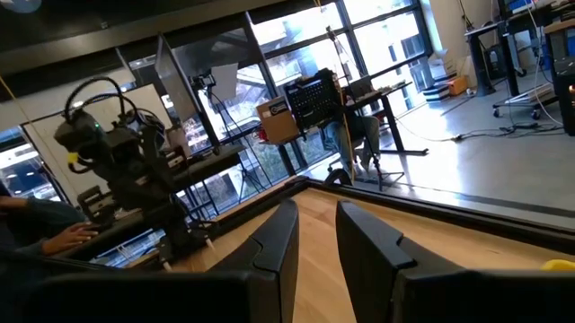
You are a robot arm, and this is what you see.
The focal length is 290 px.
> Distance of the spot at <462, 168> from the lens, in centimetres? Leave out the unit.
248.7
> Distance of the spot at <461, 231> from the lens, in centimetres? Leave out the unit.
40.8
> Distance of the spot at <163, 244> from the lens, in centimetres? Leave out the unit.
77.8
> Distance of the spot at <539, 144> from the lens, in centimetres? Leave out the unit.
237.0
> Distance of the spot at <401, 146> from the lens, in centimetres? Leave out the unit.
342.7
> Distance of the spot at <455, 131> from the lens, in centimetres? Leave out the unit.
335.8
